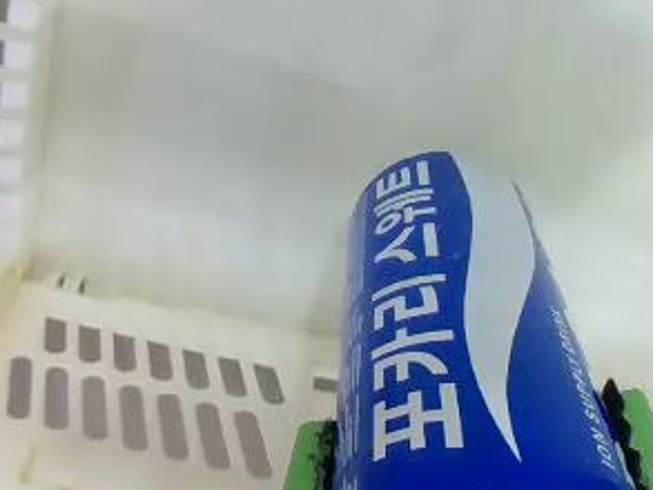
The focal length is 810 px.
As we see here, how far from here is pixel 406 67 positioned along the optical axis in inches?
8.93

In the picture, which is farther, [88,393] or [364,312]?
[88,393]

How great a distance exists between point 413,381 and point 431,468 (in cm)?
2.1

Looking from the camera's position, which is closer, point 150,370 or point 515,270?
point 515,270

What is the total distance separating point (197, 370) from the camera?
0.798 feet

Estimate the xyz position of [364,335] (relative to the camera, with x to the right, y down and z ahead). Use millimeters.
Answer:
(7, 18, 160)

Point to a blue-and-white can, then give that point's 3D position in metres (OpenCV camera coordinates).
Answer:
(457, 353), at (0.023, 0.019, 0.138)

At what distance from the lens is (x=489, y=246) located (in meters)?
0.168

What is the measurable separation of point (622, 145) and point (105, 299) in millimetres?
173

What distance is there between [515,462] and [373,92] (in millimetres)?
140

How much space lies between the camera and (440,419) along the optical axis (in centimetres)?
12.6

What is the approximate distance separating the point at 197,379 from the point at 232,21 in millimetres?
106

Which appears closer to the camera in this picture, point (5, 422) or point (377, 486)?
point (377, 486)

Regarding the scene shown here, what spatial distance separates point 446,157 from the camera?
0.203 metres

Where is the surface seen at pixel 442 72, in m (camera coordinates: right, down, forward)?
(0.033, -0.050, 0.226)

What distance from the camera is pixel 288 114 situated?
0.775 ft

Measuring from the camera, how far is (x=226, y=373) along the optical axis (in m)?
0.246

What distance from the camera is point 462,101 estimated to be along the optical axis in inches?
9.05
